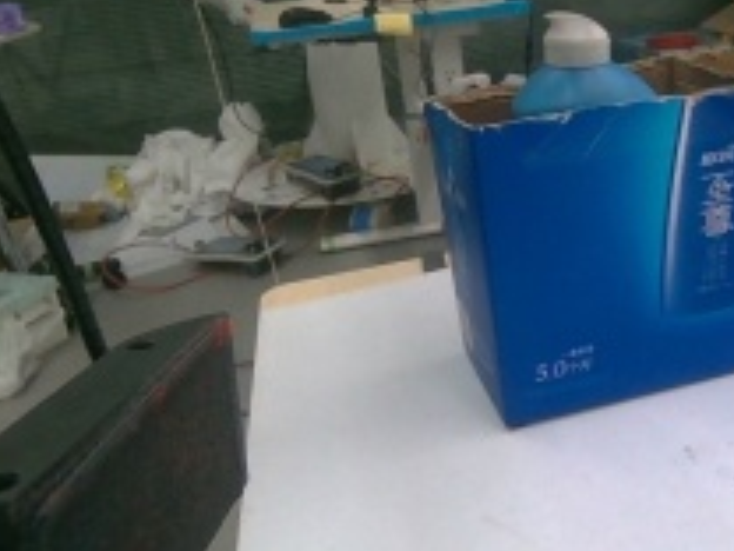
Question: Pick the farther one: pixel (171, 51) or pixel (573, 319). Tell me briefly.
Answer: The more distant is pixel (171, 51).

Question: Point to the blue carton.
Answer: (689, 256)

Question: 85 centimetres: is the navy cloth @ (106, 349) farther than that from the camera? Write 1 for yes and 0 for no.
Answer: I can't tell, because I don't see any navy cloth.

